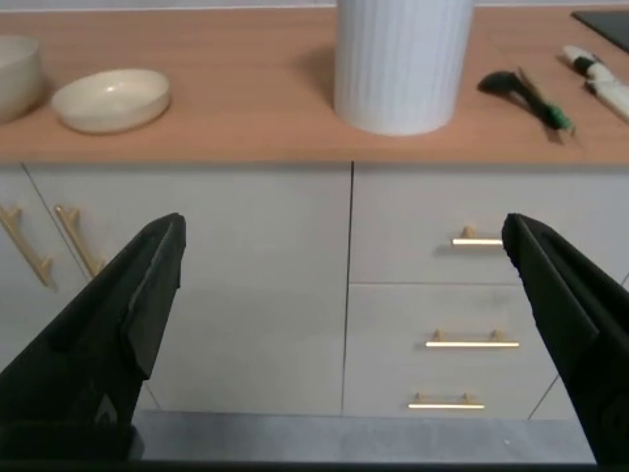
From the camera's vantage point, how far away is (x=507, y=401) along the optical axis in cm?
76.2

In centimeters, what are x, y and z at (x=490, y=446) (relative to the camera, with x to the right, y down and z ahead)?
(34.6, 41.2, 83.0)

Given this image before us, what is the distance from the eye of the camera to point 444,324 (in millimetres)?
601

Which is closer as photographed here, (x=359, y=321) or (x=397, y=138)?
(x=397, y=138)

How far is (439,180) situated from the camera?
43.4cm

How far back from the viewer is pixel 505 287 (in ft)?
1.789

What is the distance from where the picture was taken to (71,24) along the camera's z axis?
29.79 inches

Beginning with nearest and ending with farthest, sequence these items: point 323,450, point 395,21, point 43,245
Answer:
point 395,21
point 43,245
point 323,450

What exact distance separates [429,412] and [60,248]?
26.23 inches

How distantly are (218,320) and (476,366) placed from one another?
0.410m

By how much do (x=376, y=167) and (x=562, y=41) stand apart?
16.03 inches

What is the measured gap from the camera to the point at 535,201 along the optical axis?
45.0 centimetres

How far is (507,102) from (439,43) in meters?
0.145

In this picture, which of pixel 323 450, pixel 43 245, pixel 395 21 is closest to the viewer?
pixel 395 21

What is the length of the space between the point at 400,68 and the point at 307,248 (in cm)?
22.7

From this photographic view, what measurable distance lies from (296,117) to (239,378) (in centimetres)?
48.5

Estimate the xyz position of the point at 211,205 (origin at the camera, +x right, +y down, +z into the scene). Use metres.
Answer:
(-0.112, -0.034, 0.469)

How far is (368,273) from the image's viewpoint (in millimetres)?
534

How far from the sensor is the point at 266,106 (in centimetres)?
46.3

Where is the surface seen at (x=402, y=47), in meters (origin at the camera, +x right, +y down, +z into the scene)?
(0.075, -0.159, 0.359)

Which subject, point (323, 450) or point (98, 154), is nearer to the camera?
point (98, 154)

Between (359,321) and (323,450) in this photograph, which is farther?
(323,450)

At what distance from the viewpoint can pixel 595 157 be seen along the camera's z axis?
398 millimetres
